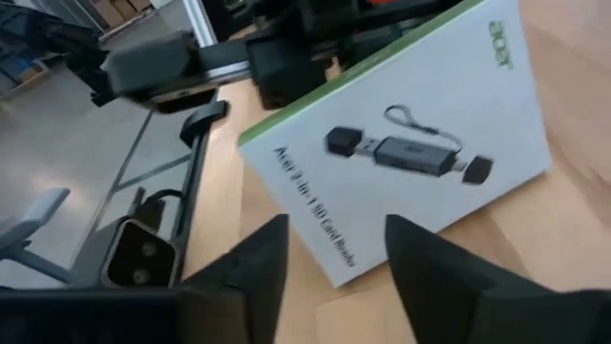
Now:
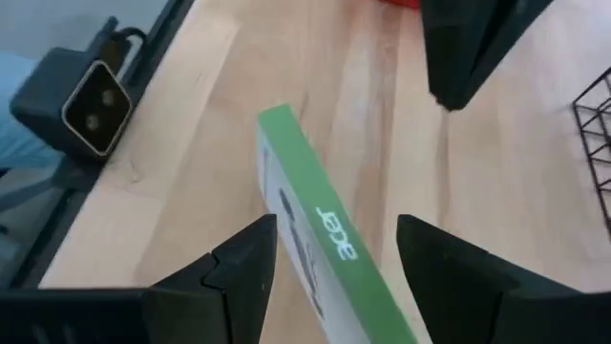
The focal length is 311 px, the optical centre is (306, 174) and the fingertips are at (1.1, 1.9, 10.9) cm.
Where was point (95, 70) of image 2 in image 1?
[125, 228]
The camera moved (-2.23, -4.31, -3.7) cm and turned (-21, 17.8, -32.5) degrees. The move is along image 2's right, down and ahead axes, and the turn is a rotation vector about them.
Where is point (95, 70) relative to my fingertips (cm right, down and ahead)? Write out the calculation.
Match in image 1: (125, 228)
Lens distortion: small
Corrected for the turn = (125, 228) rotated by (21, -17.8, 32.5) degrees = (-22, -67)
Disparity in y = -67 − 70 = -137 px
Pixels from centre = -67 − 174 = -241 px
Depth = (focal length × move down − pixels from centre × move ahead) / disparity = (311 × (-4.31) − (-241) × (-3.7)) / (-137) = (-1340.41 − 891.7) / (-137) = -2232.11 / (-137) = 16.3 cm
Right of the camera = (x − centre x) × depth / focal length = (95 − 306) × 16.3 / 311 = -11.1 cm
Down from the camera = (y − centre y) × depth / focal length = (70 − 174) × 16.3 / 311 = -5.5 cm
From the fingertips = (right, down, depth) − fingertips = (-11.1, -5.5, 16.3) − (1.1, 1.9, 10.9) = (-12.2, -7.4, 5.4) cm
If I closed now, would that point be between the fingertips? no
